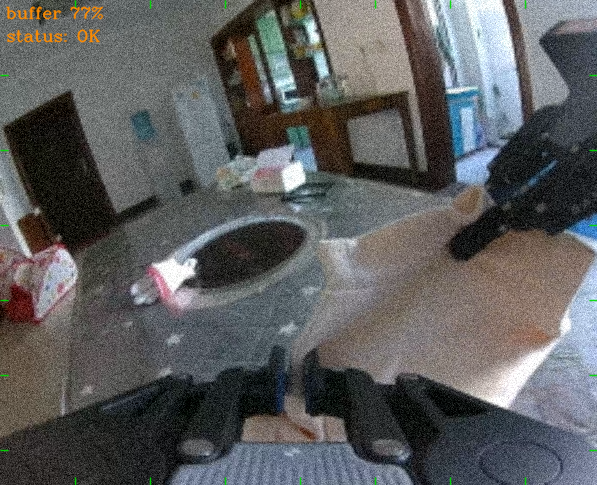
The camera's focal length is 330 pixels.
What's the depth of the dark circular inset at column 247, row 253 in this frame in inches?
22 inches
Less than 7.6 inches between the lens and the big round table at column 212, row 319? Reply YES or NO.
NO
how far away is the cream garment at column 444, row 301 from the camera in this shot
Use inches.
7 inches
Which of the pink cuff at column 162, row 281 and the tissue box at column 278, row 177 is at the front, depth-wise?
the pink cuff
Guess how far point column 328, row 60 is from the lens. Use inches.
100 inches
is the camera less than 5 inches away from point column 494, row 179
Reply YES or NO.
NO
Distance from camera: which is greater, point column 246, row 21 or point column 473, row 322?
point column 246, row 21
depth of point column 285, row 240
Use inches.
22 inches
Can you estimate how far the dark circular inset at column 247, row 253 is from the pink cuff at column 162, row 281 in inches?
6 inches
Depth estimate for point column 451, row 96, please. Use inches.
99 inches
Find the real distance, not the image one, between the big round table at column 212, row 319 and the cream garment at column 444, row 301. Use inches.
12 inches
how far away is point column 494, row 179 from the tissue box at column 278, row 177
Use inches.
24 inches
